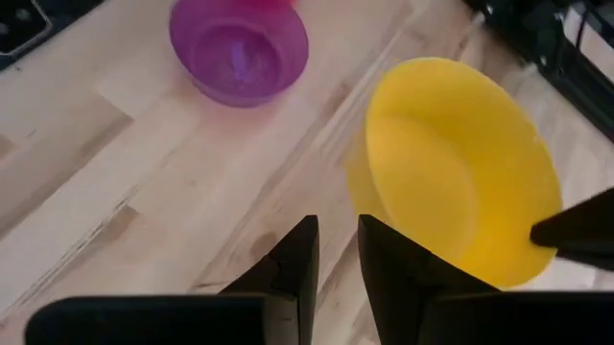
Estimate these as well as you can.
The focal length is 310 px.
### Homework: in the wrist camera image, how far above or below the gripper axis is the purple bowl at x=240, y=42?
up 7.0cm

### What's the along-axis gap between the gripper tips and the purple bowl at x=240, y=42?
24.8cm

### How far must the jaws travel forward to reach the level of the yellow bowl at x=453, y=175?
8.5cm

